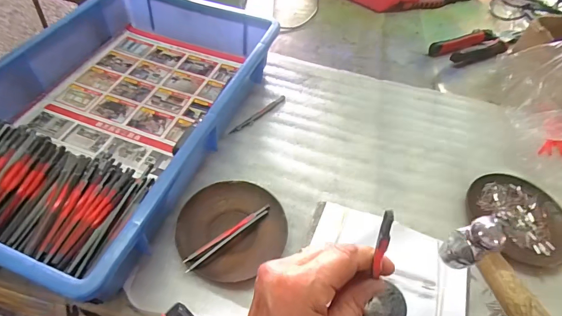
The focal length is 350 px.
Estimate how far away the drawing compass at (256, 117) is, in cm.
49.7
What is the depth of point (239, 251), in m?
0.37
